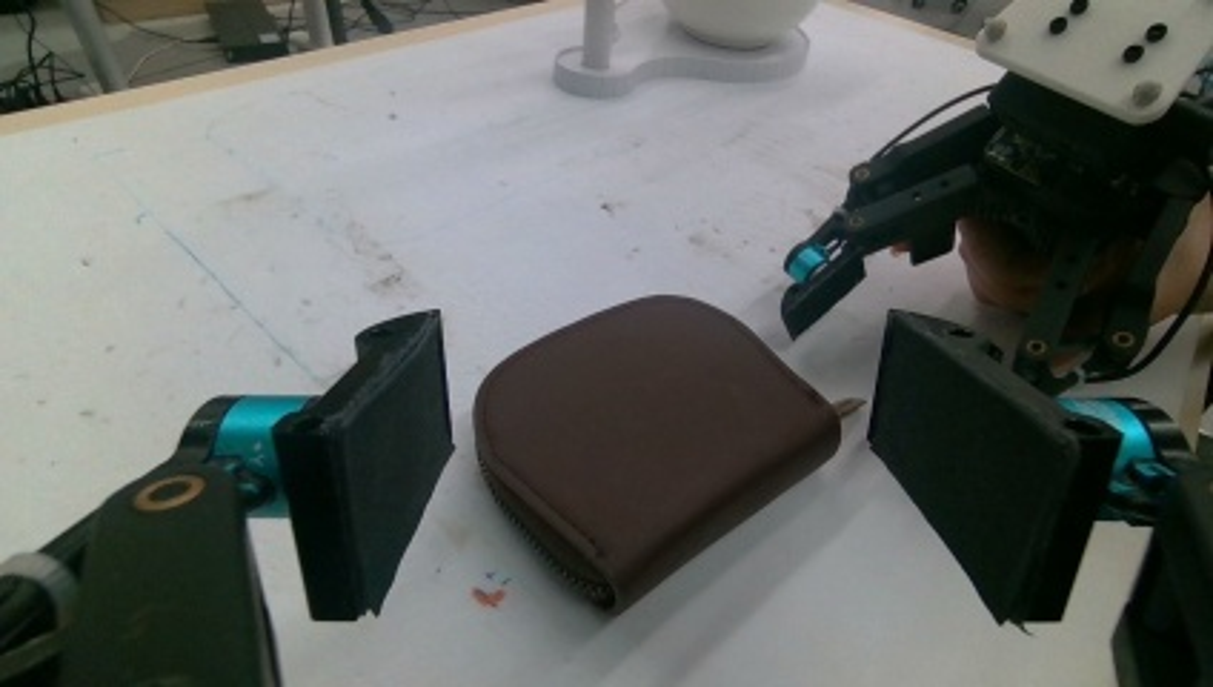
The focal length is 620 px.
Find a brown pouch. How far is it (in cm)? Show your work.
Location: (650, 422)
Endpoints: (573, 328), (723, 533)
Span in pixels = √((723 - 573)² + (533 - 328)²) = 254 px
True span ≈ 8.4 cm
Distance from the camera = focal length · true span / span in pixels = 620 · 8.4 / 254 = 20.5 cm
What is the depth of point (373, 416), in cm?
7.7
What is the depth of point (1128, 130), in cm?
19.2
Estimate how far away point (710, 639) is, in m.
0.17
